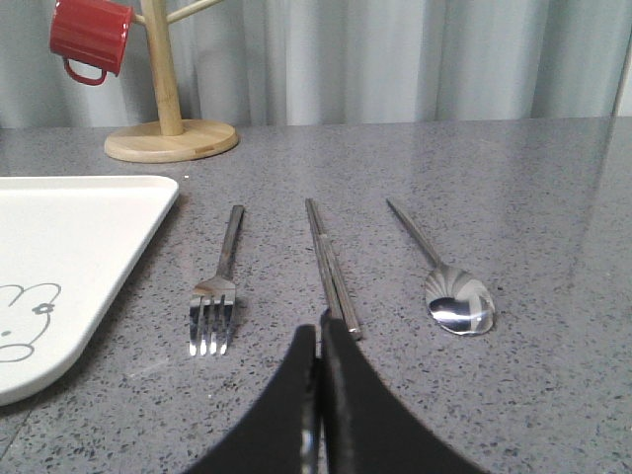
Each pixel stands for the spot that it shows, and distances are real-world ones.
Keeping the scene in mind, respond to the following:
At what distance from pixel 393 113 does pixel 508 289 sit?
16.14 inches

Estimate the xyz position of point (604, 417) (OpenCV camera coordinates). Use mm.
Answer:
(122, 80, 205)

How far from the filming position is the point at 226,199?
1.387 ft

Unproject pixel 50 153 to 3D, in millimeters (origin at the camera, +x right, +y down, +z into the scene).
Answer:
(-292, -80, 547)

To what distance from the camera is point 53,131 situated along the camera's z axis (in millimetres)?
630

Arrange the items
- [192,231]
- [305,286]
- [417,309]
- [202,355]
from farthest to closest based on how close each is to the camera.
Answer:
[192,231] > [305,286] > [417,309] > [202,355]

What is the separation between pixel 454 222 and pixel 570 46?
0.408 meters

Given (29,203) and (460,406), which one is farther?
(29,203)

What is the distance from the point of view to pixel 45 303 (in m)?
0.282

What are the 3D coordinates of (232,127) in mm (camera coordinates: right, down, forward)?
(-97, -119, 591)

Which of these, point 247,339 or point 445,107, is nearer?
point 247,339

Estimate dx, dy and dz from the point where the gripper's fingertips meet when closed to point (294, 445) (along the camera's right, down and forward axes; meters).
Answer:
(-0.005, -0.002, -0.049)

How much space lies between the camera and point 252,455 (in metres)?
0.065

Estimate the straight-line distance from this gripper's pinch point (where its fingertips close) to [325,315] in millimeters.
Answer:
153

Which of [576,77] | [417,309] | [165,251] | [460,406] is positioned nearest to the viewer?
[460,406]

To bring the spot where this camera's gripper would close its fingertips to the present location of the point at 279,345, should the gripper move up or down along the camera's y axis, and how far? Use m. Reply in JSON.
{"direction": "down", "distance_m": 0.029}

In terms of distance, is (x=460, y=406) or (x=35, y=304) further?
(x=35, y=304)

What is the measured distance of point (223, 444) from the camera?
0.224 ft

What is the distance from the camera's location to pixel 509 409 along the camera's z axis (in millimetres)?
209

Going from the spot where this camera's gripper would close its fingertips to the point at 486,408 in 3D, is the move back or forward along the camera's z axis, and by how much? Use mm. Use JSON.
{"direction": "forward", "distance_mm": 94}

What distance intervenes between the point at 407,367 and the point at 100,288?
0.614 ft

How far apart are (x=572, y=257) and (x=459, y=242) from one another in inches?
2.83

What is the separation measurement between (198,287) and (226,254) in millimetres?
63

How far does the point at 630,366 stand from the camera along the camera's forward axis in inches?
9.12

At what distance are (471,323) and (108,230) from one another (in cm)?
26.6

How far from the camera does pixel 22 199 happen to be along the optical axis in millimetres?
420

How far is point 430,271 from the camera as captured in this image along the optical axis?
313 mm
